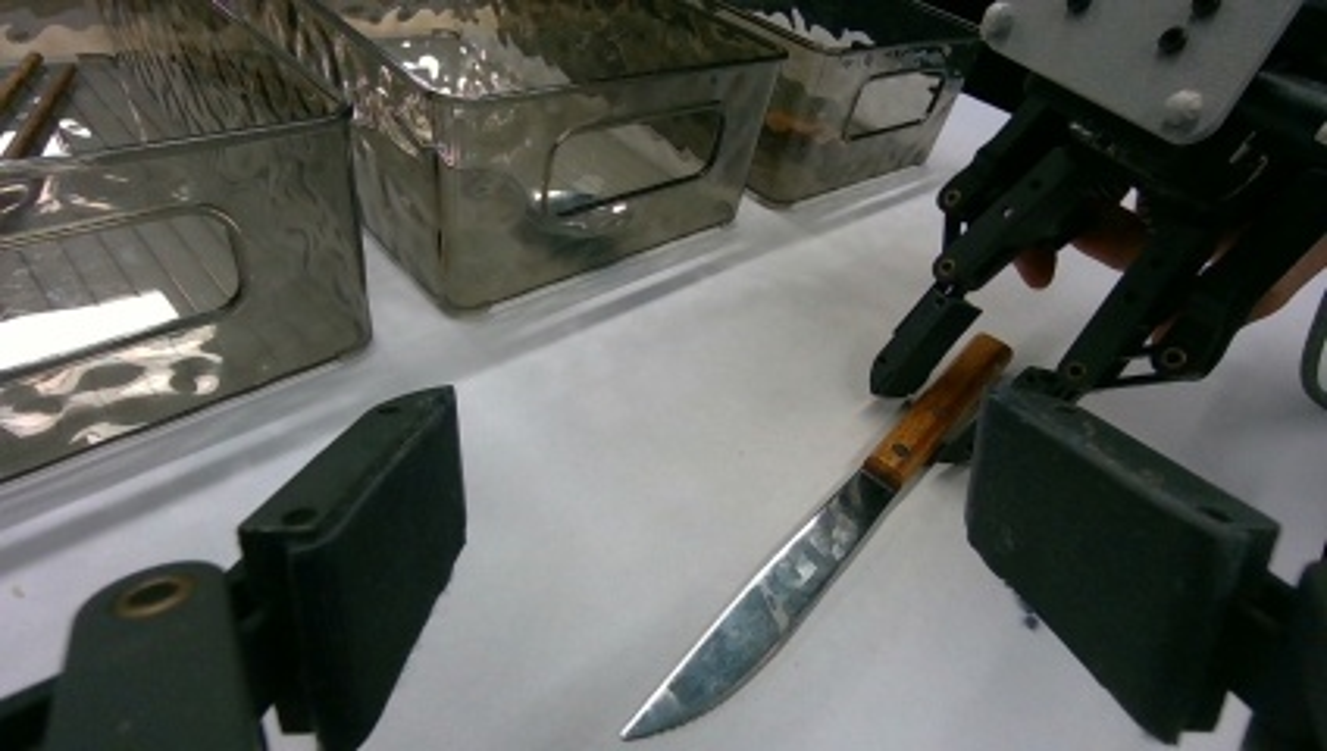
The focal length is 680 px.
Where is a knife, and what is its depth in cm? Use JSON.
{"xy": [758, 621], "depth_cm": 16.8}
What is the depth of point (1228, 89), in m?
0.14
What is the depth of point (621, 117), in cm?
22.3
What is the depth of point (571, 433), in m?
0.20
